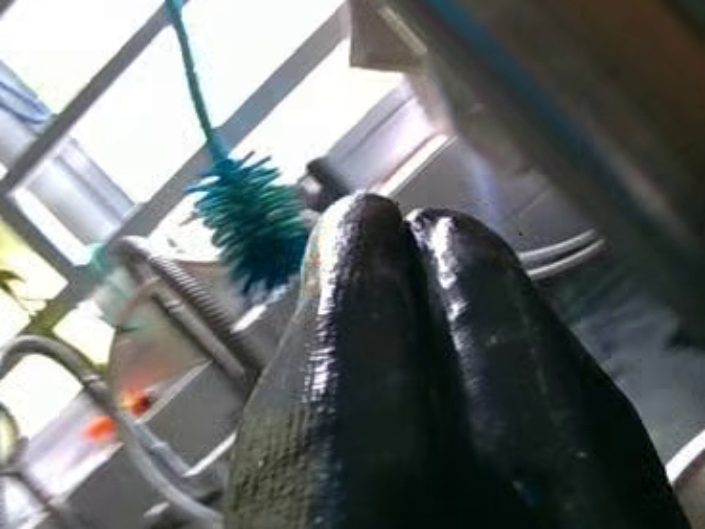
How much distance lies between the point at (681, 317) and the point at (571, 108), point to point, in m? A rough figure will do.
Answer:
~0.11 meters
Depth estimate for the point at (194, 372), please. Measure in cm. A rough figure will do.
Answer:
65 centimeters or so.
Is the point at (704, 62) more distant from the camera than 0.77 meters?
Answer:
No
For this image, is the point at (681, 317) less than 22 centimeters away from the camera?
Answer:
No
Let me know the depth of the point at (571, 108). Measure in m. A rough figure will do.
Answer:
0.33 meters.
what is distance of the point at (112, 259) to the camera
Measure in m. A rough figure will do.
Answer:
Close to 0.64 meters.
